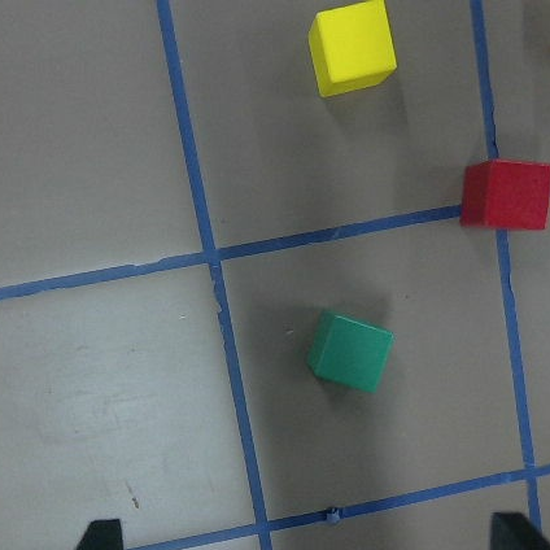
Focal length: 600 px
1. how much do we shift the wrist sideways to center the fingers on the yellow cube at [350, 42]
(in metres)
Approximately 0.053 metres right.
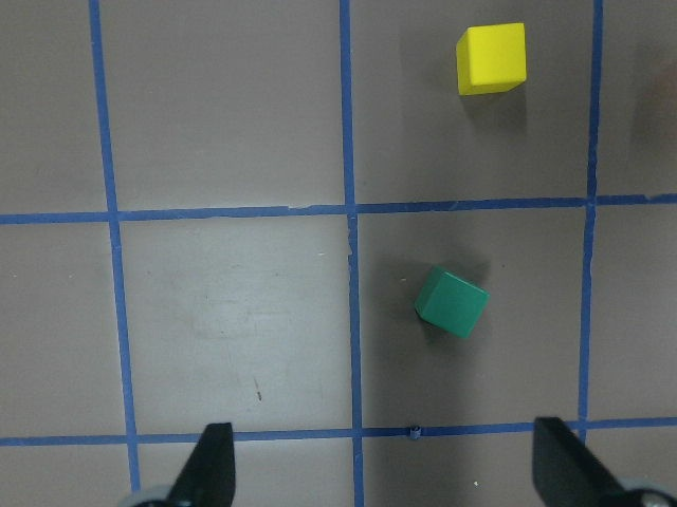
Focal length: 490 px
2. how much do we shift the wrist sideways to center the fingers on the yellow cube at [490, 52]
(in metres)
Approximately 0.115 metres right.
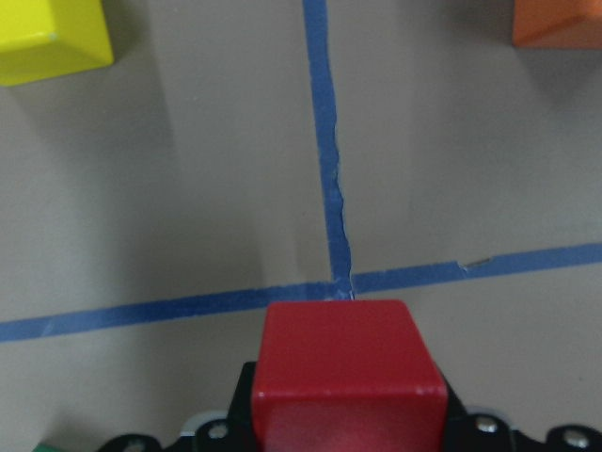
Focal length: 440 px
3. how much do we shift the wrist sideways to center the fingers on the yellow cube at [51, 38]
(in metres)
Approximately 0.092 metres left.
